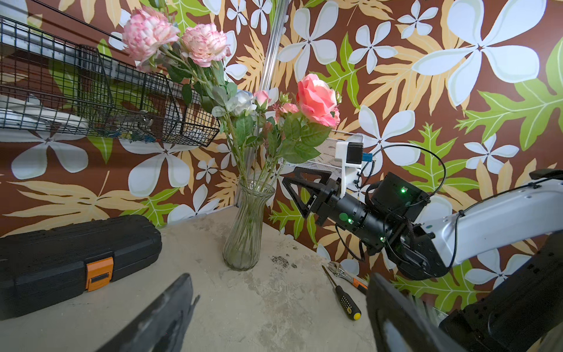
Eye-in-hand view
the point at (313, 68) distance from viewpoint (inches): 29.6
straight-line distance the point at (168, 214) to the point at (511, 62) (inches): 41.0
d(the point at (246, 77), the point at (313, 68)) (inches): 10.2
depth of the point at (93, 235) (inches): 15.9
